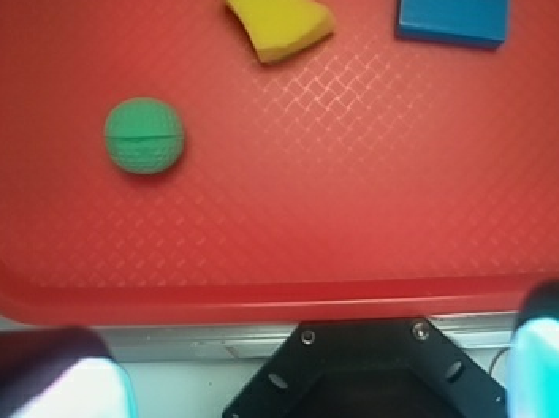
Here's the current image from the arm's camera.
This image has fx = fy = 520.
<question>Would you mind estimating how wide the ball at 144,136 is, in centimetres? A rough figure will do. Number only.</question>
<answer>4</answer>
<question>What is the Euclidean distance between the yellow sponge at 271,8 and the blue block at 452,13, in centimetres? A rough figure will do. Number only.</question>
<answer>10</answer>
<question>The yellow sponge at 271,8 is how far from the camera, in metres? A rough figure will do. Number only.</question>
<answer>0.26</answer>
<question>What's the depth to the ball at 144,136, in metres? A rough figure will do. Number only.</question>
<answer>0.25</answer>
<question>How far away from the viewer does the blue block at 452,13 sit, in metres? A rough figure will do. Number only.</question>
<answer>0.28</answer>
